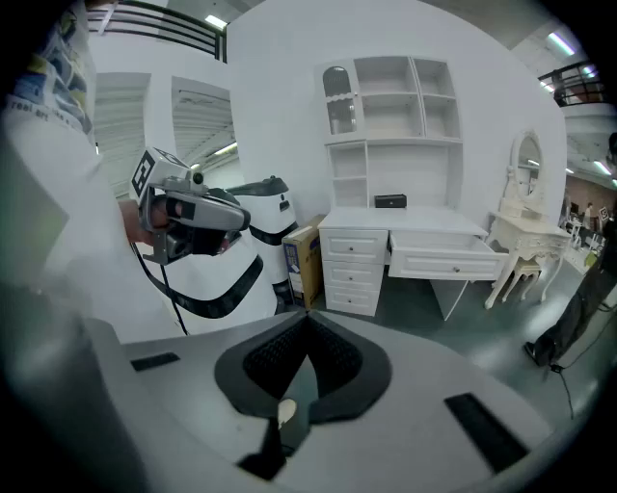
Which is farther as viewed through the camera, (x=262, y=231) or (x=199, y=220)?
(x=262, y=231)

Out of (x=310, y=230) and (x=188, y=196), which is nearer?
(x=188, y=196)

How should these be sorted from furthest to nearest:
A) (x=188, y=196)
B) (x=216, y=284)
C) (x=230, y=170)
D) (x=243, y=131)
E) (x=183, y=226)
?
(x=230, y=170), (x=243, y=131), (x=216, y=284), (x=183, y=226), (x=188, y=196)

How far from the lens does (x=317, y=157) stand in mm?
1248

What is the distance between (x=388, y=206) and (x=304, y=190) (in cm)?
81.8

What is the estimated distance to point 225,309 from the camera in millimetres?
564

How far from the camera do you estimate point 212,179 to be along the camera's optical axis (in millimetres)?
4559

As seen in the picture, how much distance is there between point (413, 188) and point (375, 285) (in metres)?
0.87

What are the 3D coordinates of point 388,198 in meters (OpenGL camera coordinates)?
(0.613, 0.347, -1.014)

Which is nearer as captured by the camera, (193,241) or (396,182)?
(193,241)

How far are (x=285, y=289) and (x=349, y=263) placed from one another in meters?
0.63

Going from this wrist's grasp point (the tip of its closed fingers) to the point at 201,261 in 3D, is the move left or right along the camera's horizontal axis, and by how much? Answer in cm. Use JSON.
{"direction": "left", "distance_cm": 40.7}

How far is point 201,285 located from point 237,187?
80.0 cm

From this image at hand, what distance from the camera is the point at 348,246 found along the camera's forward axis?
84.2cm

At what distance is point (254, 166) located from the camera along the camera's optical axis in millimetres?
1525

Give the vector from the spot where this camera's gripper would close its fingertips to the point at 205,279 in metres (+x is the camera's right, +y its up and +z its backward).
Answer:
(-0.403, -0.090, -0.393)

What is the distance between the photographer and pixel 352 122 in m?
0.81

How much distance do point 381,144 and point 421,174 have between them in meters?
0.41

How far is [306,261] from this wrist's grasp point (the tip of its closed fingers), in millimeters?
902

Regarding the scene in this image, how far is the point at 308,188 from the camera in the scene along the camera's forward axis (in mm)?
1408

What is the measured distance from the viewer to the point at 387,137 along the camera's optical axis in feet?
2.53

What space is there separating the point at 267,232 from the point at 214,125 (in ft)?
11.32

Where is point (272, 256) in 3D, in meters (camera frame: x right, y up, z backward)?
(-0.289, -0.101, -1.117)

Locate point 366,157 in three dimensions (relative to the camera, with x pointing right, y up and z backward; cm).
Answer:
(39.3, 59.1, -87.2)

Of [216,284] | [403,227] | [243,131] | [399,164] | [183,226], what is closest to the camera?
[183,226]

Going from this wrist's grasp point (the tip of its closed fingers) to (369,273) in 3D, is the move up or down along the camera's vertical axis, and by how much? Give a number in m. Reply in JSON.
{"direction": "down", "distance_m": 0.138}

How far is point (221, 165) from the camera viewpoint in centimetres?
413.6
